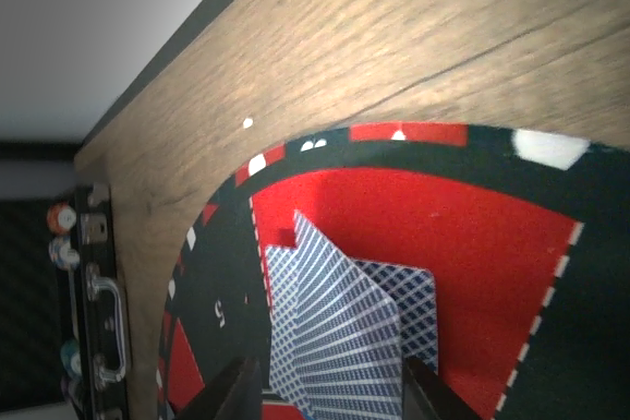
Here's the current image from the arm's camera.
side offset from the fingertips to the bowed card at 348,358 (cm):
0.7 to the right
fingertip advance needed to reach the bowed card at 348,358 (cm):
2.2
